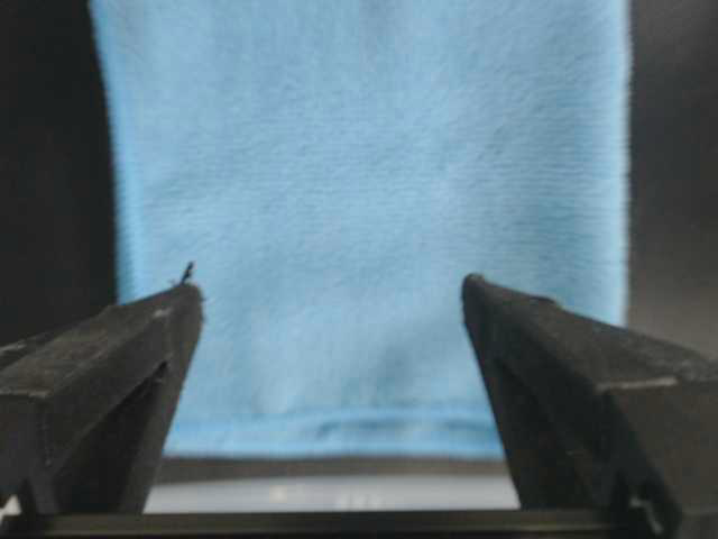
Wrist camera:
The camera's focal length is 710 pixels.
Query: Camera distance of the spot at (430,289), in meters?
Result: 0.215 meters, roughly.
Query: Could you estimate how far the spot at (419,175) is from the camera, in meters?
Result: About 0.210 meters.
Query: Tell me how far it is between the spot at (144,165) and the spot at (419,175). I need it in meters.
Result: Close to 0.082 meters.
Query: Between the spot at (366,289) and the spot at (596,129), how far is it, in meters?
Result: roughly 0.082 meters
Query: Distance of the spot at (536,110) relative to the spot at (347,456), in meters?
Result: Best guess: 0.123 meters.
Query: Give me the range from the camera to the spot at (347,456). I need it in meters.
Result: The camera is 0.233 meters from the spot at (347,456).
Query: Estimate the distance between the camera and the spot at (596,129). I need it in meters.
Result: I'd say 0.208 meters.
